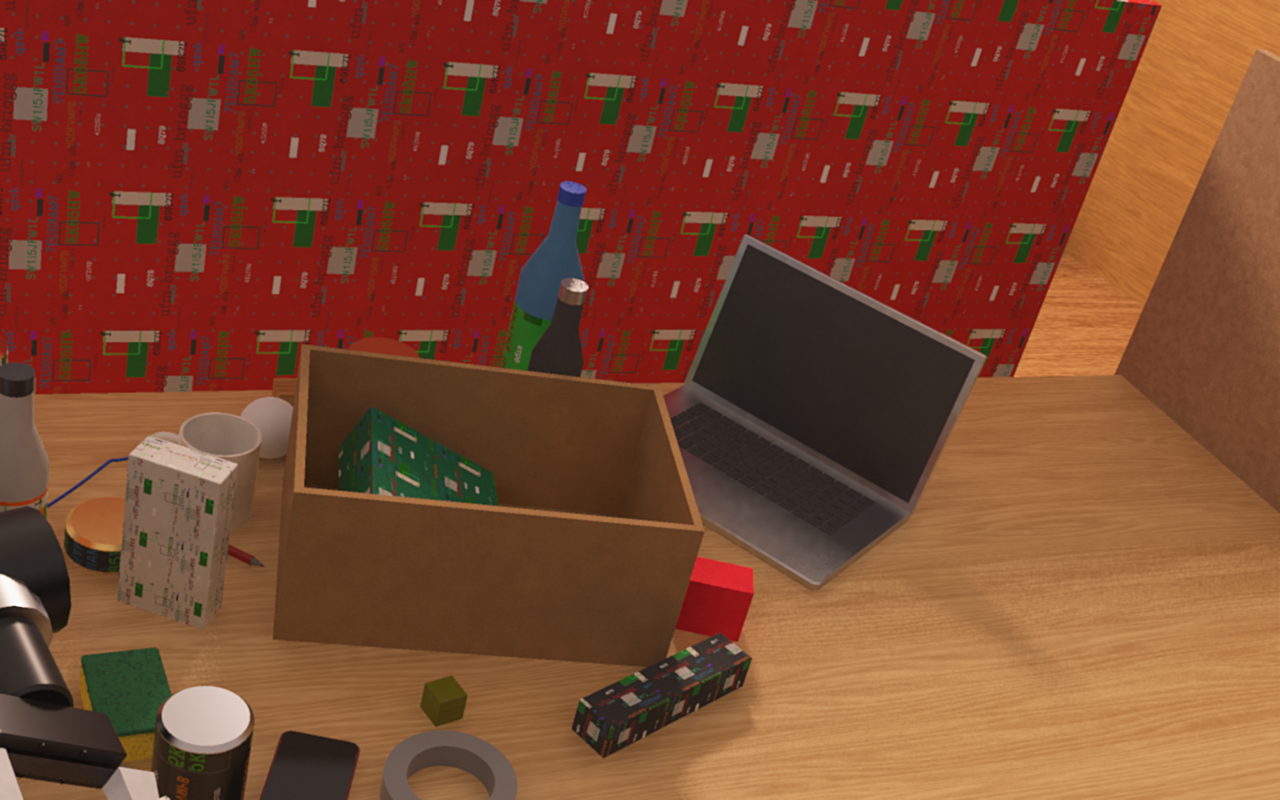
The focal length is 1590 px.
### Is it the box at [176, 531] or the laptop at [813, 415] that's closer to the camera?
box

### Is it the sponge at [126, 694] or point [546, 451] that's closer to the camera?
sponge at [126, 694]

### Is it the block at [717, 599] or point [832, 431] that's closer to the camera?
block at [717, 599]

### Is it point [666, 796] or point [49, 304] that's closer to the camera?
point [666, 796]

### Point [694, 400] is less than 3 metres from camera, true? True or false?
true

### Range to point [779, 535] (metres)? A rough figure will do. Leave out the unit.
1.8

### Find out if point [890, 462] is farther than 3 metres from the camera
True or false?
false

